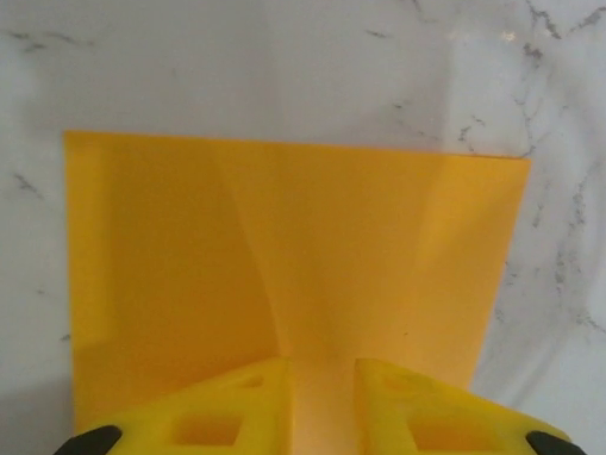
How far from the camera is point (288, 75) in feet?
0.24

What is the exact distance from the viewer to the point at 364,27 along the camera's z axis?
0.08 metres

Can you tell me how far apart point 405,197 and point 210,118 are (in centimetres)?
4.3

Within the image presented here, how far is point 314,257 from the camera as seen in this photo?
8.7 centimetres

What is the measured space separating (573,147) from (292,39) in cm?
8.8

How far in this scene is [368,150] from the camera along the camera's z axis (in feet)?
0.28

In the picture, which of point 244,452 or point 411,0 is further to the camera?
point 411,0

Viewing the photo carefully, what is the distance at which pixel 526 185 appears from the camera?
4.53 inches

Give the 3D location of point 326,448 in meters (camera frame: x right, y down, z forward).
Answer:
(0.006, 0.052, 0.109)

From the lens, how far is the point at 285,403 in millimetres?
80

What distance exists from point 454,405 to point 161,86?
0.206ft

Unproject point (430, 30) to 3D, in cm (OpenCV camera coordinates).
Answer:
(2.3, -3.6, 8.4)

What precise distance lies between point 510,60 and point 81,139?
84 millimetres

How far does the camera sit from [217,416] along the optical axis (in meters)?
0.07

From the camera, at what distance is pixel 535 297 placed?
0.14 meters

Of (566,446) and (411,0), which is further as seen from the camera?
(411,0)

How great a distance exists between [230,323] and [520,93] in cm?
8.0

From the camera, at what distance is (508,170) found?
109 millimetres

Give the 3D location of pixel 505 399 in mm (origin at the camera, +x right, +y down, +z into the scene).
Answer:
(67, 57, 149)

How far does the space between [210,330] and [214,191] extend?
0.98 inches
